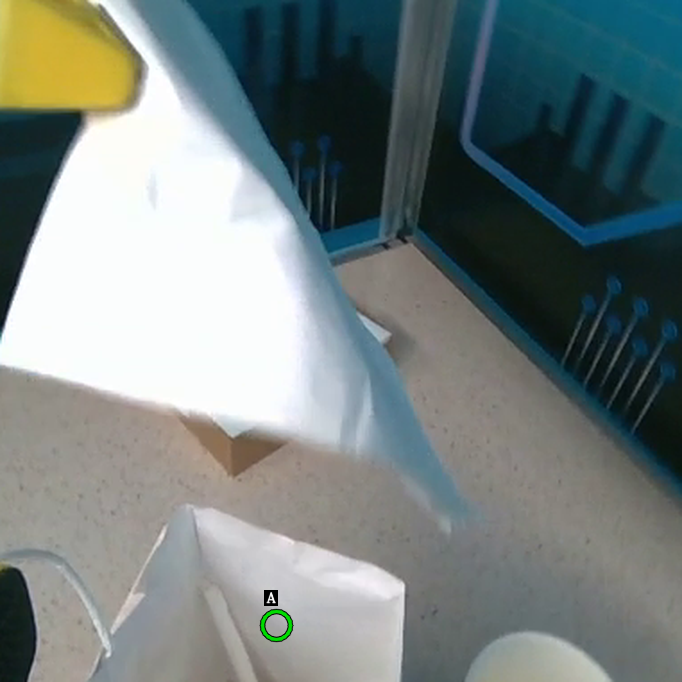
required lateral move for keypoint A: left
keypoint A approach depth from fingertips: 20 centimetres
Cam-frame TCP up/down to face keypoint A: down
